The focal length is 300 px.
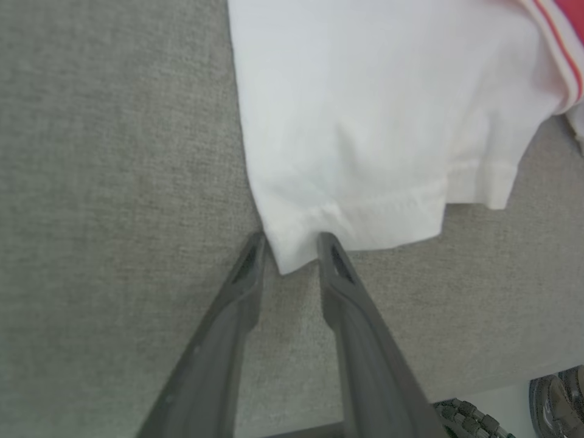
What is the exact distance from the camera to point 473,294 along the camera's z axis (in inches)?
5.24

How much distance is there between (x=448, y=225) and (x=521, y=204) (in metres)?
0.05

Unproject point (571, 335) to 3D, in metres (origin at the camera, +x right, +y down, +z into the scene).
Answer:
(0.173, 0.072, 0.180)

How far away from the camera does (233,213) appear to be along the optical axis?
8.8 cm

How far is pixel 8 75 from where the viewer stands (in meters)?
0.07

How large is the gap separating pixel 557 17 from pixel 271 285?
128 millimetres

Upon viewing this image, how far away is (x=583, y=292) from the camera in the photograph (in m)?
0.17

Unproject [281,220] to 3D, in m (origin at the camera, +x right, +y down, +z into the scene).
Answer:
(-0.003, 0.000, 0.091)

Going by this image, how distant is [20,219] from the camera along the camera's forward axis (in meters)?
0.07

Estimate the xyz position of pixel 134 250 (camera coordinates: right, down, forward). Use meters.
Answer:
(-0.043, 0.009, 0.079)

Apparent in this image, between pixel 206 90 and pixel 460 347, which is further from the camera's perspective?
pixel 460 347

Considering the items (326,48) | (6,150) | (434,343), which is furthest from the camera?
(434,343)

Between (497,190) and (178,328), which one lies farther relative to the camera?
(497,190)

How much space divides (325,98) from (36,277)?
0.301 ft

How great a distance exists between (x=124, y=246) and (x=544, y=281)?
0.20 meters

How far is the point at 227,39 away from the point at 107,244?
6.7cm

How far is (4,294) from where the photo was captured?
6.9cm

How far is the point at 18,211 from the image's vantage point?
69 millimetres

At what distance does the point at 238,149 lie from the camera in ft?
0.29

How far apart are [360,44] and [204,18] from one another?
0.157 feet

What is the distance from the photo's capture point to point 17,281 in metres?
0.07

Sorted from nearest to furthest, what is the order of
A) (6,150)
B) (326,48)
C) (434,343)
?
1. (6,150)
2. (326,48)
3. (434,343)

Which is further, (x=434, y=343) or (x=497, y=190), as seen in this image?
(x=434, y=343)
